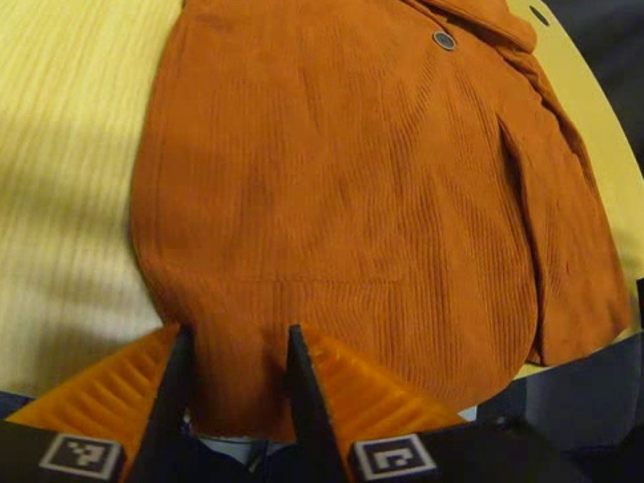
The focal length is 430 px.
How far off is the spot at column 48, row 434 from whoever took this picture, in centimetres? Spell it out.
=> Seven centimetres
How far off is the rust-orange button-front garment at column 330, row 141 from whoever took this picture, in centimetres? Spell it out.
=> Twenty-one centimetres
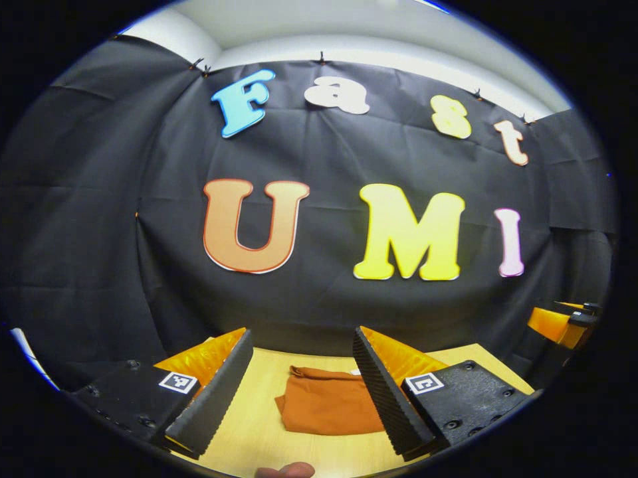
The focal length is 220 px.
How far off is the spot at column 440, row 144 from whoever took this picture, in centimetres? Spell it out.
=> Twenty-three centimetres
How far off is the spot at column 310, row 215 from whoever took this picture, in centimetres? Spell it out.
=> Twenty-six centimetres
